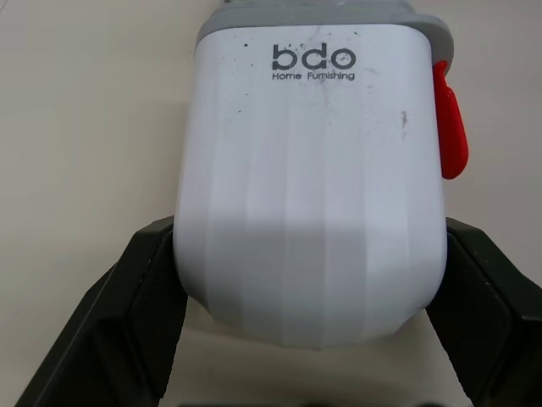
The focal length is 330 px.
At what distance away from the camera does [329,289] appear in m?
0.065

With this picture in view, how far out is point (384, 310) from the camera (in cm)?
6.6

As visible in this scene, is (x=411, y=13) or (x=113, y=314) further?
(x=411, y=13)

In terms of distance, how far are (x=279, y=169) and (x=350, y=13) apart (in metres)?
0.044

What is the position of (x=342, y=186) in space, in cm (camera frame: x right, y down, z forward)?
(1.4, -0.3, 6.8)

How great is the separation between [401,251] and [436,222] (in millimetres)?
10

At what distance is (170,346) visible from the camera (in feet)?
0.245

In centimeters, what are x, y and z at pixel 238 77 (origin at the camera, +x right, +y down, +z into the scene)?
(-0.8, -3.0, 7.8)

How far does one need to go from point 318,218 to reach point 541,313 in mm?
41

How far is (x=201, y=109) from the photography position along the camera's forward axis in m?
0.078

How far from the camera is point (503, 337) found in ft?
0.195

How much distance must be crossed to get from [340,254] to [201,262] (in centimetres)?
2.8

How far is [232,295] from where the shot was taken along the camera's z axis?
0.225ft

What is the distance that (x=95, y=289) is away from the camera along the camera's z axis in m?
0.063

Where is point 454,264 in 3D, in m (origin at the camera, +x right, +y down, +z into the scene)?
(0.041, 0.014, 0.073)

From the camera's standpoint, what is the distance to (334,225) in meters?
0.065

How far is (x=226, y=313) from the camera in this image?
0.071m

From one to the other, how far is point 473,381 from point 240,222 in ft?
0.189

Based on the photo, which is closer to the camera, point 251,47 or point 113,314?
point 113,314

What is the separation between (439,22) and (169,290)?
0.302ft
